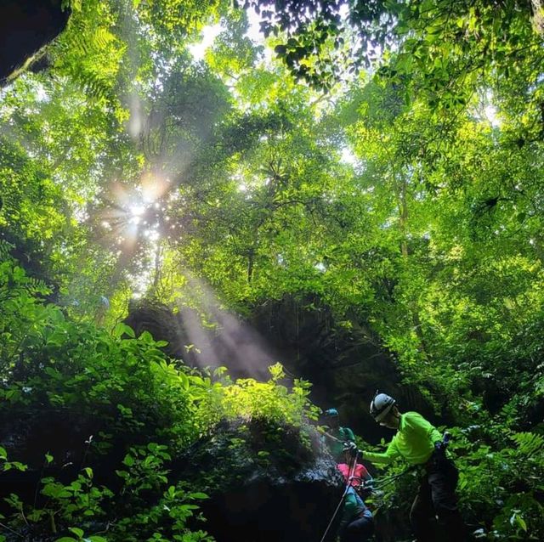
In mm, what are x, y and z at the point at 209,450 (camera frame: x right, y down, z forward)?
(-888, 2554, 5145)

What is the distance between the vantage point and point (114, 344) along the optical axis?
473cm

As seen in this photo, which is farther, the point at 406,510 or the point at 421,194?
the point at 421,194

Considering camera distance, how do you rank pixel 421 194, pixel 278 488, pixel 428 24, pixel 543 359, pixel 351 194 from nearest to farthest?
pixel 428 24
pixel 278 488
pixel 543 359
pixel 351 194
pixel 421 194

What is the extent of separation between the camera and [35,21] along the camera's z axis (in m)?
4.50

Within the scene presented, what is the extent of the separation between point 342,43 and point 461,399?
29.8ft

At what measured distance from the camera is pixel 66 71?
6375 mm

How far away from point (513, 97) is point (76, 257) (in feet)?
44.0

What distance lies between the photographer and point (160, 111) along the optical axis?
13.8m

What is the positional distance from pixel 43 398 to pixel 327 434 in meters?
5.29

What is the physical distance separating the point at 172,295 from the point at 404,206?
11.6m

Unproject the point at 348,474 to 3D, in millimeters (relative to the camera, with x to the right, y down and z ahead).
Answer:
(1259, 3332, 5926)

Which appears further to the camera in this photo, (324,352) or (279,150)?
(279,150)

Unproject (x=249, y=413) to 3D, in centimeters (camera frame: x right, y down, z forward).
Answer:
(-35, 221, 562)

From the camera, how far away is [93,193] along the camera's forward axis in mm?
15445

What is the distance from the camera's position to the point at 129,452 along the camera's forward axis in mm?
4418

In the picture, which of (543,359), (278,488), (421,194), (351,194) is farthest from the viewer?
(421,194)

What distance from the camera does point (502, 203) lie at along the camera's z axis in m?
8.33

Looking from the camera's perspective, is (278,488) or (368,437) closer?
(278,488)

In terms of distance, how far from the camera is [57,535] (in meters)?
3.02

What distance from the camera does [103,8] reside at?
797cm

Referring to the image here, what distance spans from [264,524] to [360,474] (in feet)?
9.73

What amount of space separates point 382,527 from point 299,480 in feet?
8.08
